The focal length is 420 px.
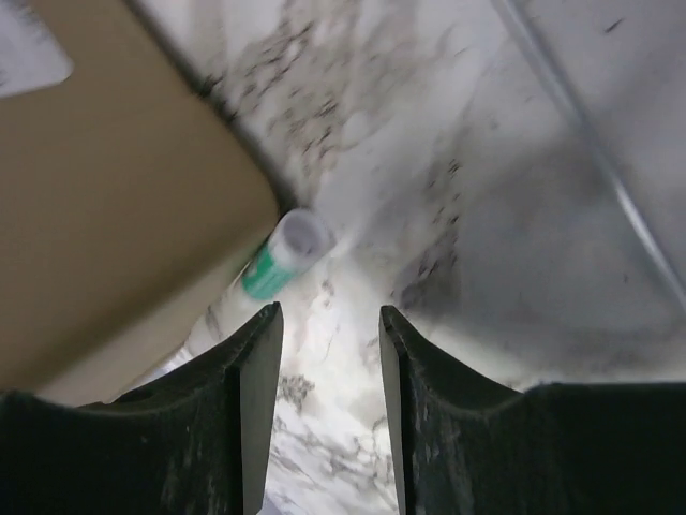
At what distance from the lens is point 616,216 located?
0.280 ft

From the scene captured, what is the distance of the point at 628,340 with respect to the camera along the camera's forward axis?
0.325ft

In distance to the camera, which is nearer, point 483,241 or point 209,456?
point 209,456

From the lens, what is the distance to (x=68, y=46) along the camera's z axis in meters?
0.133

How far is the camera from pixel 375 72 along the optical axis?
0.347 ft

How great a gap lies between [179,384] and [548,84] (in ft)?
0.305

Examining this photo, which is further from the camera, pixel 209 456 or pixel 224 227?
pixel 224 227

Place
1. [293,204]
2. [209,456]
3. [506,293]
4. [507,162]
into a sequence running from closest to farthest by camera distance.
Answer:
[209,456] → [507,162] → [506,293] → [293,204]

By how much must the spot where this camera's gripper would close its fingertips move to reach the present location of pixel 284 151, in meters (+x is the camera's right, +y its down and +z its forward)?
(-0.016, -0.058, 0.001)

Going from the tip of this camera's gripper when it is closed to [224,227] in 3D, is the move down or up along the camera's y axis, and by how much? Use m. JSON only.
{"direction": "up", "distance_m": 0.030}

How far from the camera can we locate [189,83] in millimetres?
167

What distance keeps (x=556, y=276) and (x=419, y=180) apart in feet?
0.140

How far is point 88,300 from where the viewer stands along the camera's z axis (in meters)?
0.111

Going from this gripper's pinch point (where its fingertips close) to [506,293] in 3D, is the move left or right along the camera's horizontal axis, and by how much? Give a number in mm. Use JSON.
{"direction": "right", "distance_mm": 50}

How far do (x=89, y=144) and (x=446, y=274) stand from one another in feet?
0.374

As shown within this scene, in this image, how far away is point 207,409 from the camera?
7.4cm

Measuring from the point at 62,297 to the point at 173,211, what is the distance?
0.038 m

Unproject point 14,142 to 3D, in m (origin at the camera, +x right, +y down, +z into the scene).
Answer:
(-0.092, -0.033, 0.115)

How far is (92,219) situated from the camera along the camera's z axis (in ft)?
0.384

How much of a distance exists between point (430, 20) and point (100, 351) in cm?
11.9

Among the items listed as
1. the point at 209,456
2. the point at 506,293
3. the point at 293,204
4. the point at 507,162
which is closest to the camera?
the point at 209,456

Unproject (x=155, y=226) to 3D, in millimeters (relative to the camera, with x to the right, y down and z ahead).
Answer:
(-57, -10, 125)

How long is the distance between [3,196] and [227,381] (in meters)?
0.081

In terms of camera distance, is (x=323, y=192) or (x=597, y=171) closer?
(x=597, y=171)

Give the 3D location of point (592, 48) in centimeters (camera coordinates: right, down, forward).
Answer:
(4.3, -3.7, 7.3)

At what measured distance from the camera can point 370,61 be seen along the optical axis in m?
0.105

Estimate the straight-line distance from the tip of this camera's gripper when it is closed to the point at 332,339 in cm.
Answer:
6.0
